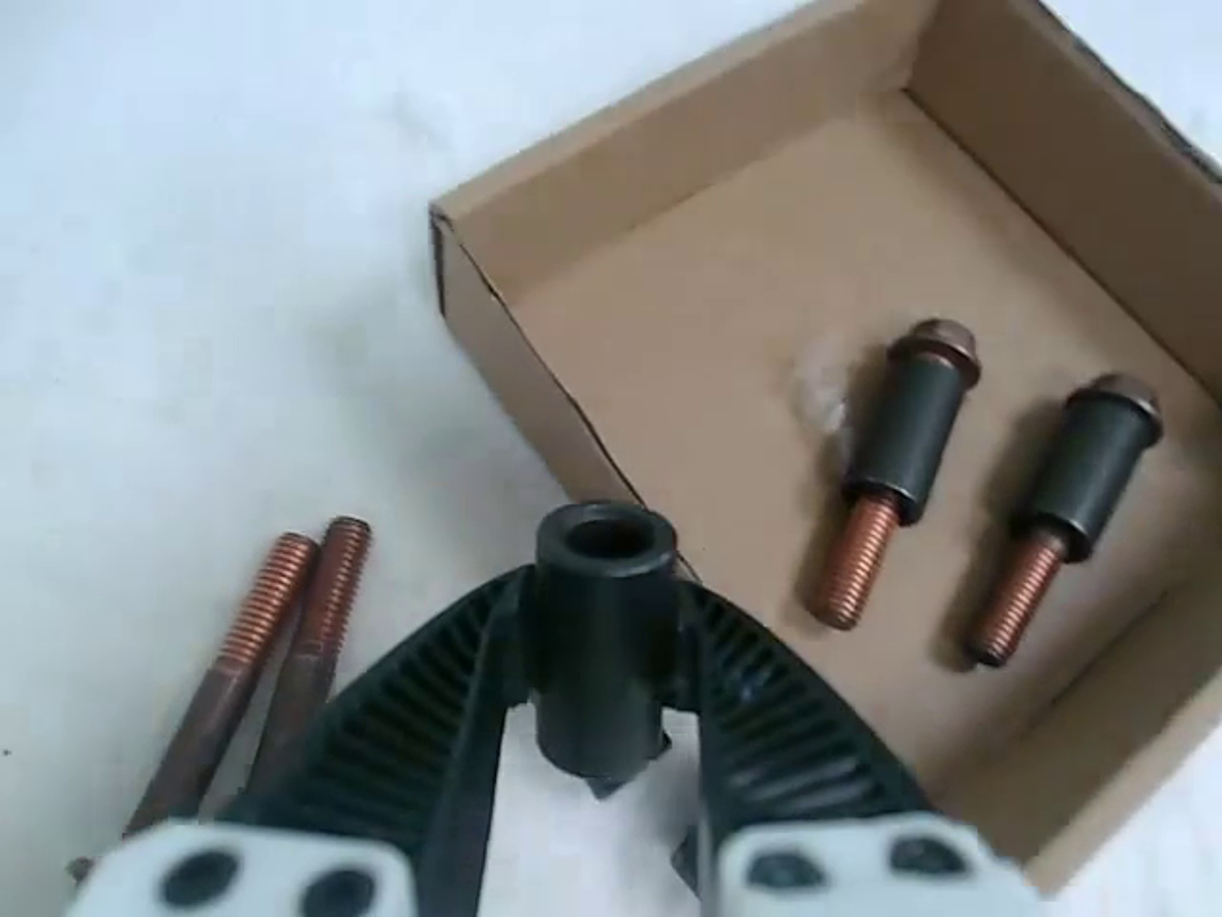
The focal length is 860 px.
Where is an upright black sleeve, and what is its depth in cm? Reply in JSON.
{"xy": [602, 631], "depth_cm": 11.9}
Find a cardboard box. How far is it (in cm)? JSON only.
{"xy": [571, 213], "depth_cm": 21.4}
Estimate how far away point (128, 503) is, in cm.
19.0
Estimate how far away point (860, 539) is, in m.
0.210
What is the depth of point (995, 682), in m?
0.213
